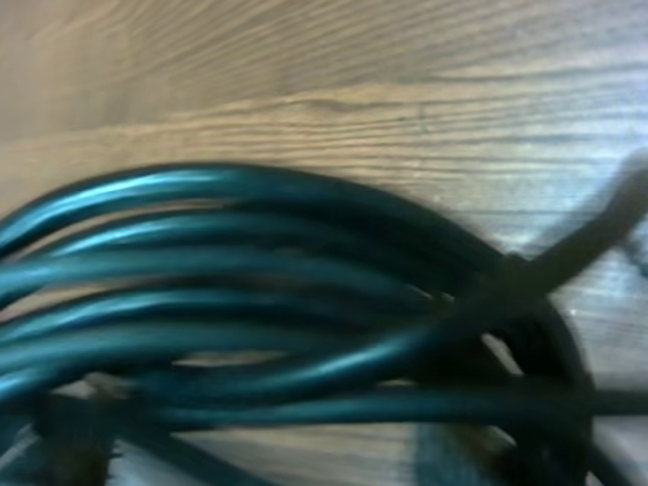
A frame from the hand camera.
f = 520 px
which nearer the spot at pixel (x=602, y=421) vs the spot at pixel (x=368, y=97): the spot at pixel (x=602, y=421)
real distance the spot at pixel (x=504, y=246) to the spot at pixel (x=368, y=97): 11 centimetres
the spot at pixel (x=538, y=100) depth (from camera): 25 centimetres
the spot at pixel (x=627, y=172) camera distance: 23 centimetres
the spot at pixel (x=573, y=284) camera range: 24 centimetres
